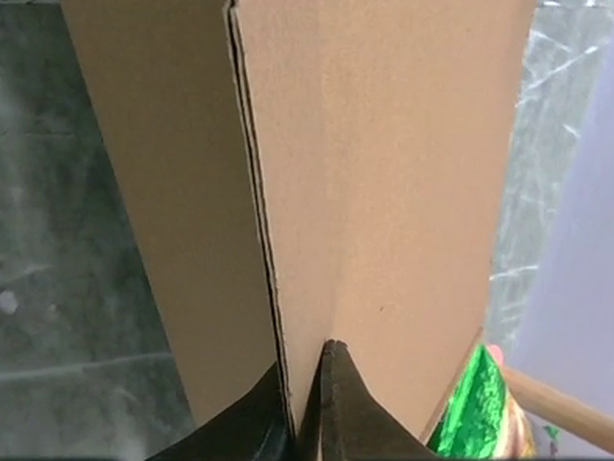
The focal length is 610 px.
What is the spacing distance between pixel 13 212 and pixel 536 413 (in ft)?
1.645

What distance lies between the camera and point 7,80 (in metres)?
0.167

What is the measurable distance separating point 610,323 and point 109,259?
60.6 cm

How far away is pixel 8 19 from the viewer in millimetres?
163

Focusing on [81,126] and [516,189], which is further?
[516,189]

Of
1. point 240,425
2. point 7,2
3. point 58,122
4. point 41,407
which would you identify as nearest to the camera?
point 240,425

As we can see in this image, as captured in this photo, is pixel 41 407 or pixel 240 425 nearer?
pixel 240 425

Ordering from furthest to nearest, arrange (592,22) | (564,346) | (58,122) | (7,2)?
(564,346), (592,22), (58,122), (7,2)

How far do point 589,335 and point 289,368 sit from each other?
652 mm

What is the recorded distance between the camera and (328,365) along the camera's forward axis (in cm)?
12.2

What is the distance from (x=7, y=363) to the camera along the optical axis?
19.5 cm

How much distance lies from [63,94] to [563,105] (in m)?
0.464

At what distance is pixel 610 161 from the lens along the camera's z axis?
61.4cm

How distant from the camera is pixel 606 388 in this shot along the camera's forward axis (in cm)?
67.5

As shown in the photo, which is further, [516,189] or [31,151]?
[516,189]

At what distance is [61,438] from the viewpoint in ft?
0.730

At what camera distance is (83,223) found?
0.655 ft

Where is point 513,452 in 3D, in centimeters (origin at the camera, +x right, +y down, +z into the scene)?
(15.7, 16.9, 44.7)

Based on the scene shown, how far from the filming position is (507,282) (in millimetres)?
599

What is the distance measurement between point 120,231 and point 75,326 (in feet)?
0.118

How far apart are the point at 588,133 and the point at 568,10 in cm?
19.2

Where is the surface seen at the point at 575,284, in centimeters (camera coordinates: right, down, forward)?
(30.2, 6.0, 67.1)

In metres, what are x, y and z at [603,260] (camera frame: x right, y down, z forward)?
(0.320, 0.032, 0.644)
